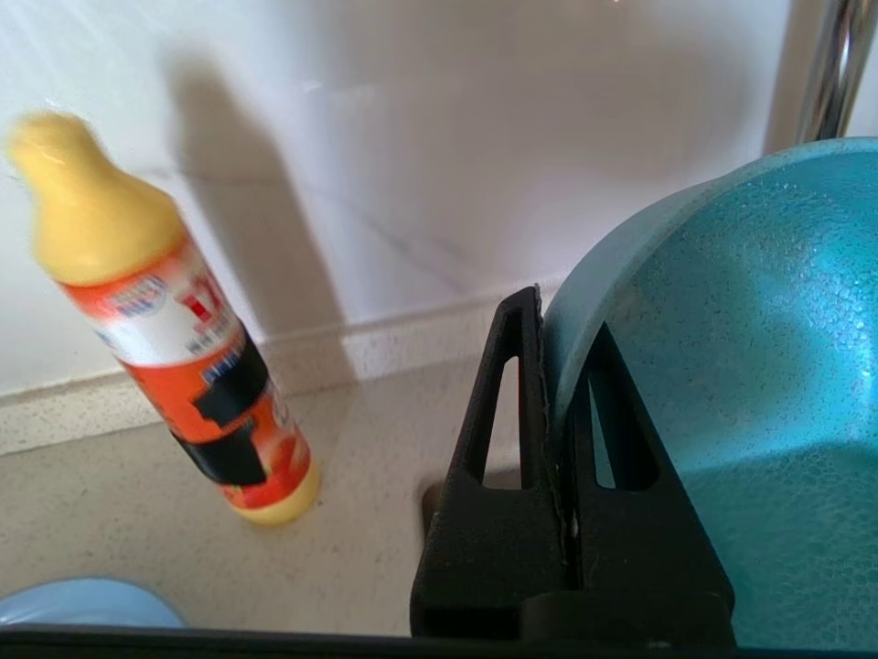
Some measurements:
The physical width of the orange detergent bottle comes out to 5.4 cm.
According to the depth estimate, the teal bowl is 17.5 cm from the camera.
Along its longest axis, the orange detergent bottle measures 23.6 cm.
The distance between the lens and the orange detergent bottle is 25.8 cm.
